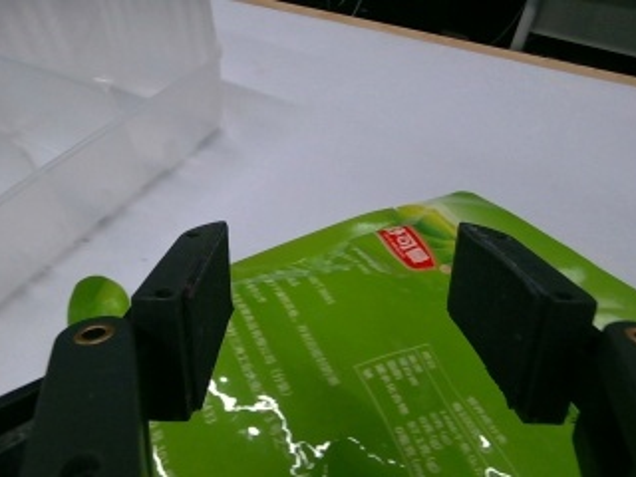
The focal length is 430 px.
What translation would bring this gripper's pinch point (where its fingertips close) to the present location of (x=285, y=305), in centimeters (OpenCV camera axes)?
(-1.7, 1.7, 4.1)

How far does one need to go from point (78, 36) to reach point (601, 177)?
0.362 m

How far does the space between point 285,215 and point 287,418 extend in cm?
12.8

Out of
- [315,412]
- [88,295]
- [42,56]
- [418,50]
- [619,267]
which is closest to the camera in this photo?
[315,412]

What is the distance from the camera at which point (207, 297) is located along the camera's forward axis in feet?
0.264

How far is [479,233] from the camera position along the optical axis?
94 mm

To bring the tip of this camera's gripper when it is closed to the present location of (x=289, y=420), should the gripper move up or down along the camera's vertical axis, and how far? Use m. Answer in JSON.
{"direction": "down", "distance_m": 0.048}

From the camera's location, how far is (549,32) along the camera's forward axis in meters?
1.382

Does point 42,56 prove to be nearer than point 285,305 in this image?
No

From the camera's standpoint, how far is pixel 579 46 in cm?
148.2

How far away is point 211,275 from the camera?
84 mm

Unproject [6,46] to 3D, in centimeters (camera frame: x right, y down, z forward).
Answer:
(-20.0, -12.3, 26.9)

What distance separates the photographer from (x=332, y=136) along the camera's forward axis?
11.40 inches

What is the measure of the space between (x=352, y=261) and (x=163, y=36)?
0.678ft

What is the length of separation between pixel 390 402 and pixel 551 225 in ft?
0.516

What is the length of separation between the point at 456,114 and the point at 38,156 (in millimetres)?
283

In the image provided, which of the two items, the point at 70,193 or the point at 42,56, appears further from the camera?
the point at 42,56

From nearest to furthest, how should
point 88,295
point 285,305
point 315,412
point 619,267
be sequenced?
point 315,412, point 285,305, point 88,295, point 619,267

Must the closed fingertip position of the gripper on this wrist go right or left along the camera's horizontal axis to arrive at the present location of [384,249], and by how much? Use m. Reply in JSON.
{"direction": "right", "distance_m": 0.025}

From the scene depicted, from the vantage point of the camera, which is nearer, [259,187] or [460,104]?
[259,187]

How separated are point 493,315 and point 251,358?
8.0 cm

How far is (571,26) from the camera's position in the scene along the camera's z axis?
1.348 meters

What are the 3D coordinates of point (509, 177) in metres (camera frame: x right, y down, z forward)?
(0.115, -0.037, 0.264)

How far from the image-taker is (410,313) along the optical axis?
0.535 ft

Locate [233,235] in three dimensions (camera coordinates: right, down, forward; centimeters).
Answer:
(-4.5, -0.2, 22.7)

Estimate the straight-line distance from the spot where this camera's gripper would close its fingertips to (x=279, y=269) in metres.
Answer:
0.068

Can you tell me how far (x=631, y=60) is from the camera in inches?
56.77
